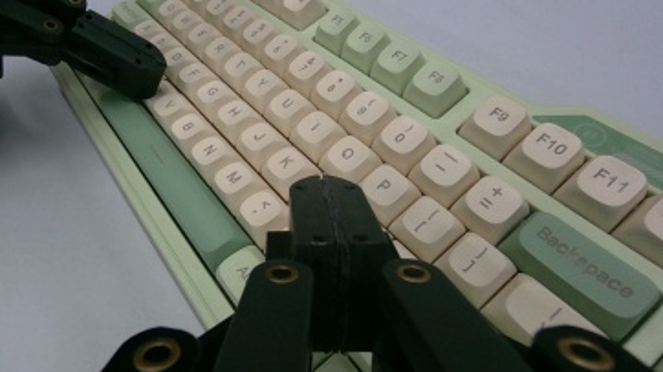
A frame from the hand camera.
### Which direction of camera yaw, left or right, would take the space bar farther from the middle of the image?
right

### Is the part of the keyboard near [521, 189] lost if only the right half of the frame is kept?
no

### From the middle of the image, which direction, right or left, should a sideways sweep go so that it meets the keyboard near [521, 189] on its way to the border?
right

